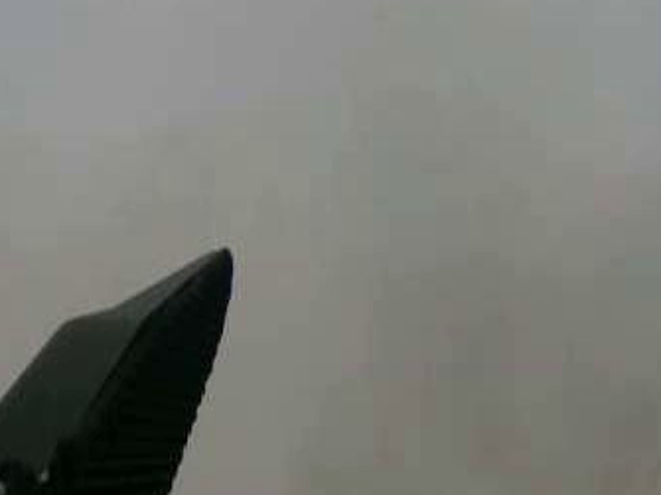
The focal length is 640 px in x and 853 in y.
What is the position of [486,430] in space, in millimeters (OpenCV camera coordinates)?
(106, 94, 423)

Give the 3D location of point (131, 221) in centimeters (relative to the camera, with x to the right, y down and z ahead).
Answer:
(-11.8, -1.1, 41.4)

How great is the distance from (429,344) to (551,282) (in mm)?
85

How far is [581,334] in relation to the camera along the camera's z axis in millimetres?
406

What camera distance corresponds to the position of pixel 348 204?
15.85 inches

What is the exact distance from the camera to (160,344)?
0.332 feet

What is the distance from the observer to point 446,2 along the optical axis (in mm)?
377

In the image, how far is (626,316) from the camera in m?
0.40

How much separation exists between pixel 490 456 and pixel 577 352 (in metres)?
0.08

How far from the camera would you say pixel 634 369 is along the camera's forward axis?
408 mm

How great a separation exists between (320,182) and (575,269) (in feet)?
0.55

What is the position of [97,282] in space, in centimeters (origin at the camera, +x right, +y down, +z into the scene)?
(-14.1, 1.7, 42.3)

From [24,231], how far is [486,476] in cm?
31.5

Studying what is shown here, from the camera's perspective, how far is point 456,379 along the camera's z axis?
16.45 inches

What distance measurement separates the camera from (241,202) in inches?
16.04

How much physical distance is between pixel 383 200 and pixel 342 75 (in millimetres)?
62

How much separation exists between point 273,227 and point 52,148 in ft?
0.43

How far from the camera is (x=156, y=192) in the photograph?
41.0cm
